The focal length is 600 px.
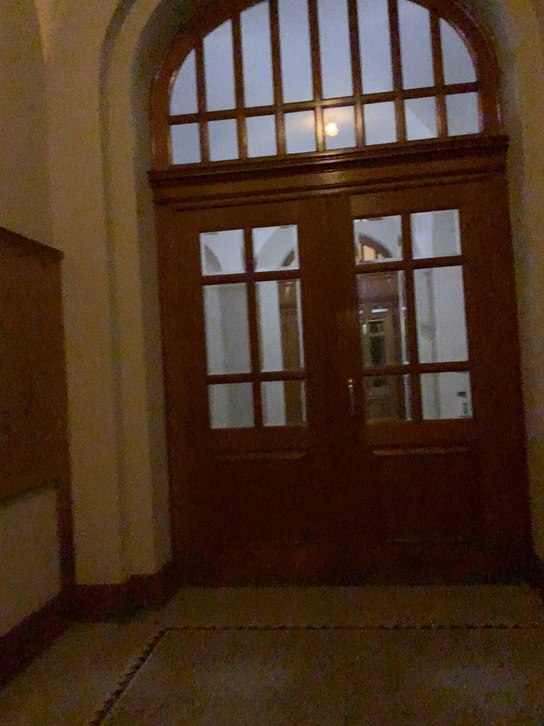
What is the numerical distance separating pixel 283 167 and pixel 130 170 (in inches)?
40.2

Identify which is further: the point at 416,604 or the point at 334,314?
the point at 334,314

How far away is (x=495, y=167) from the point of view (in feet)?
12.8

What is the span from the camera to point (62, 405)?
3678 millimetres

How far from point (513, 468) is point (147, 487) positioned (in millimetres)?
2345

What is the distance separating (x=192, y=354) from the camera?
4160mm

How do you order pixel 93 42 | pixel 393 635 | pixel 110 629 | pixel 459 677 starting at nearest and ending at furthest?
pixel 459 677 < pixel 393 635 < pixel 110 629 < pixel 93 42

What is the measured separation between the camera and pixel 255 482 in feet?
13.4

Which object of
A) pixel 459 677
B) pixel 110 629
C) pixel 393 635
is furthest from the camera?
pixel 110 629

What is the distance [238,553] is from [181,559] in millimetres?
392

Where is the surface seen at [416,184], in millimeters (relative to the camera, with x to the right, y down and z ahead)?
(968, -1133, 4004)

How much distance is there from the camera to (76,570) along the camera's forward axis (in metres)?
3.60

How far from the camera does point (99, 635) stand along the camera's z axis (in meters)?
3.41

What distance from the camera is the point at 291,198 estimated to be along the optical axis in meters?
4.09

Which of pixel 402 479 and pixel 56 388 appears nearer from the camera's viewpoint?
pixel 56 388

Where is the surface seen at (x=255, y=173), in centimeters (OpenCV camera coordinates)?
(-11, -124, 411)

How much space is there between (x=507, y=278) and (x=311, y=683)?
104 inches

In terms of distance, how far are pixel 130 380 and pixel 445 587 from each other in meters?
2.40

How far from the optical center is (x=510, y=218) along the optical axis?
12.7 feet

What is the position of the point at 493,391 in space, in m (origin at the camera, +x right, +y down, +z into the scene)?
(1.44, 0.23, 3.90)

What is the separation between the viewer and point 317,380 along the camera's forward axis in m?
4.05

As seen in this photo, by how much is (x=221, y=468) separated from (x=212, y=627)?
1.04 metres
